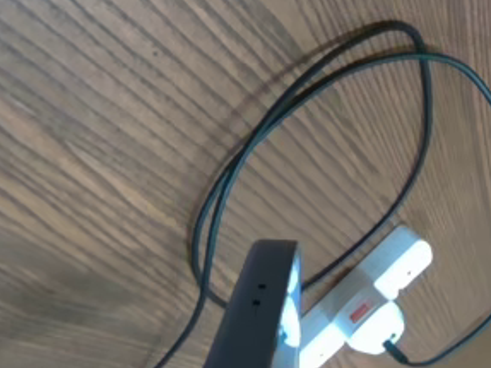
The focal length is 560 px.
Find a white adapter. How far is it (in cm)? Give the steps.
Location: (356, 319)
Opposite edges: (337, 285), (393, 341)
Apparent size = √((393 - 337)² + (341 - 285)²) = 79 px
Physical size ≈ 6.7 cm
Depth = focal length × physical size / apparent size = 560 × 6.7 / 79 = 47.5 cm
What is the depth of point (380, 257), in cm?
47.3
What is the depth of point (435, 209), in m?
0.501
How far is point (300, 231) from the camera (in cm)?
40.4
